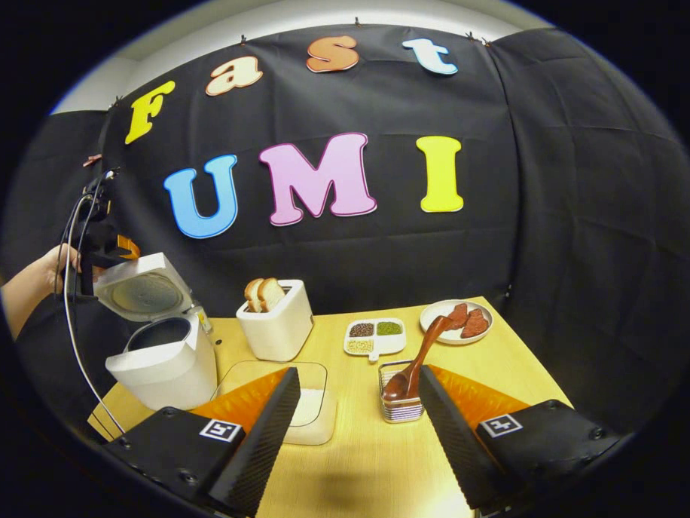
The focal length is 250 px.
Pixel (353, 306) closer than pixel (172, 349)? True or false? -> false
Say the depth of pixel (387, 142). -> 71.9 cm
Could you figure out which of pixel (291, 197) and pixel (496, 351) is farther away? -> pixel (291, 197)
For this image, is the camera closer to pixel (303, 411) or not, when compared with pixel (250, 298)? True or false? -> true
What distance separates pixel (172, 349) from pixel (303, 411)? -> 28.9 cm
